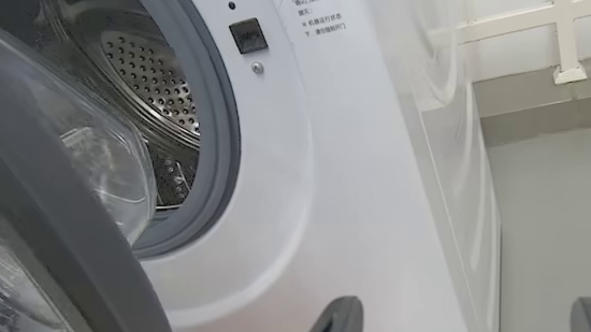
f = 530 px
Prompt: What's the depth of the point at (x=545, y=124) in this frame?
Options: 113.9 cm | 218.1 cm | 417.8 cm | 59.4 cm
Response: 113.9 cm

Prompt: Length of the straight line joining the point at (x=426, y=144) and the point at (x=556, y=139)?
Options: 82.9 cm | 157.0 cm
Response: 82.9 cm

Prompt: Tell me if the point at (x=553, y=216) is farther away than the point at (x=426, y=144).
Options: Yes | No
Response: Yes

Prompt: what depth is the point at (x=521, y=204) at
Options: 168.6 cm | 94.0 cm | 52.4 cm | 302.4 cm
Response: 94.0 cm

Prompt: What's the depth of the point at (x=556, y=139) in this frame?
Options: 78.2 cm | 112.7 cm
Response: 112.7 cm

